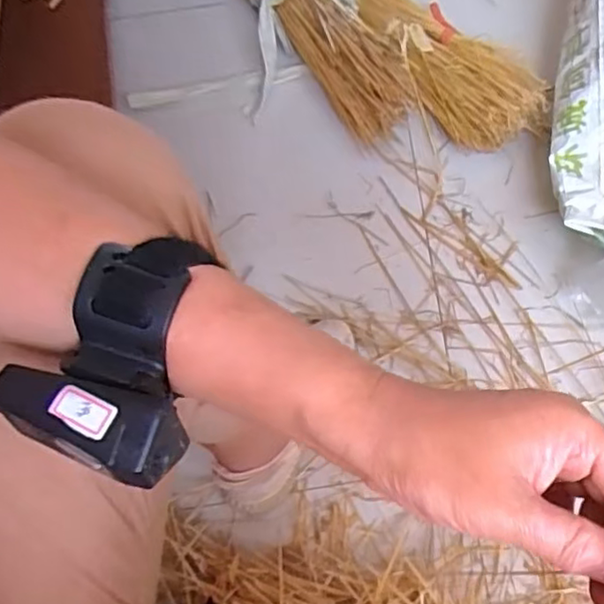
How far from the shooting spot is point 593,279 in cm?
66.3

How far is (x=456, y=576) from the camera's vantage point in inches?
23.98

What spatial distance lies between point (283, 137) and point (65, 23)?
1.200 feet

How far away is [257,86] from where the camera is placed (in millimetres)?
973

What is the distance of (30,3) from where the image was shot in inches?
40.73

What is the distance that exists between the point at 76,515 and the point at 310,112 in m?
0.69

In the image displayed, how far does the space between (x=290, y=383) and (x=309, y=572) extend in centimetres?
45.4

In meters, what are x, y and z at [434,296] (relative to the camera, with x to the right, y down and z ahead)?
(0.171, -0.004, 0.771)

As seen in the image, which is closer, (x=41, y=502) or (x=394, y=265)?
(x=41, y=502)

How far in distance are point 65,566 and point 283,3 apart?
789 millimetres

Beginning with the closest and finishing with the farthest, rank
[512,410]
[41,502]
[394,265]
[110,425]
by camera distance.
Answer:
[512,410] < [110,425] < [41,502] < [394,265]

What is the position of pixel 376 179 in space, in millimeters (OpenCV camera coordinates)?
(112, -161, 876)

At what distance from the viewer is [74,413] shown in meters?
0.26

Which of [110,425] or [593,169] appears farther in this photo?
[593,169]

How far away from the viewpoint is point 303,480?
70.4cm

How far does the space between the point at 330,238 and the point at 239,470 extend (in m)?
0.34

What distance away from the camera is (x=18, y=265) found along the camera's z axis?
269mm

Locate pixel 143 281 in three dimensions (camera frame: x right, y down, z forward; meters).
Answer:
(-0.057, -0.005, 0.263)

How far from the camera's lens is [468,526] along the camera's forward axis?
0.21m

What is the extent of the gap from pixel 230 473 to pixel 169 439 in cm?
39.8

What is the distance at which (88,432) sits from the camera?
0.840ft

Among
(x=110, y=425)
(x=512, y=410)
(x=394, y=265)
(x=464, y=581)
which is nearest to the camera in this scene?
(x=512, y=410)

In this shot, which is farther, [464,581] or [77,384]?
[464,581]
